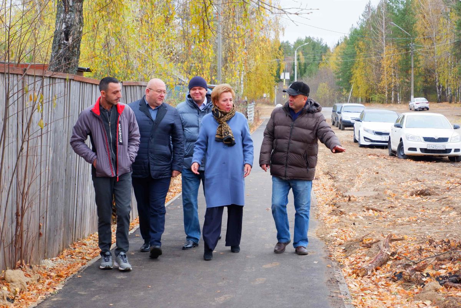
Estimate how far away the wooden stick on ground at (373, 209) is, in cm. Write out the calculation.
Edges: (364, 207), (383, 211)
Actual size ≈ 32.6 cm
Size in pixels = √((383 - 364)² + (211 - 207)²) = 19 px
Focal length ≈ 530 px
Depth = focal length · actual size / size in pixels = 530 · 32.6 / 19 = 909.4 cm
